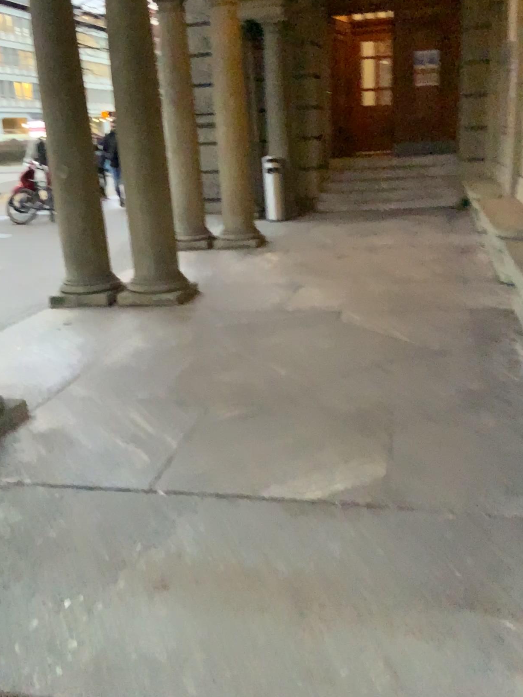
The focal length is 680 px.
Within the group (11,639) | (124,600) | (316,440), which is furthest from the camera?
(316,440)

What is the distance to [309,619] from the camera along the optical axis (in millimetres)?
2107

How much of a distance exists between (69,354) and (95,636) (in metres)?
2.82

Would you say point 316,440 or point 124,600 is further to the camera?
point 316,440

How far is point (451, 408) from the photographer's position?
135 inches

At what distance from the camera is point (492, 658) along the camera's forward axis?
1.91m

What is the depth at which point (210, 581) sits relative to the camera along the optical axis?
7.57 feet

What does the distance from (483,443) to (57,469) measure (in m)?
1.92

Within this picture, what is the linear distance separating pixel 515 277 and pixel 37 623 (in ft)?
10.4

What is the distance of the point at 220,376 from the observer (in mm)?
4092

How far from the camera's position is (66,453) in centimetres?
325

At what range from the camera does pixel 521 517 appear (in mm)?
2513

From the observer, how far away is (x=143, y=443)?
3.30m

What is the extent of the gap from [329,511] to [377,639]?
68cm

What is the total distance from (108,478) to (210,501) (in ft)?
1.70

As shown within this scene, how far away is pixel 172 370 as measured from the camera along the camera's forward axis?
13.9 ft

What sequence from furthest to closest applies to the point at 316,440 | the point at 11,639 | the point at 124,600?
the point at 316,440 > the point at 124,600 > the point at 11,639

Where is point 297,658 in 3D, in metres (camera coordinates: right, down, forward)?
(0.10, 0.88, 1.96)

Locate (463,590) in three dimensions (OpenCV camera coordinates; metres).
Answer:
(0.64, 0.77, 2.17)

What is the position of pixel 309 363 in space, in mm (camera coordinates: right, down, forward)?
(299, 94, 4185)

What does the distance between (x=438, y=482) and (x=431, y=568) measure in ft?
1.82

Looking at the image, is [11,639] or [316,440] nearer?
[11,639]
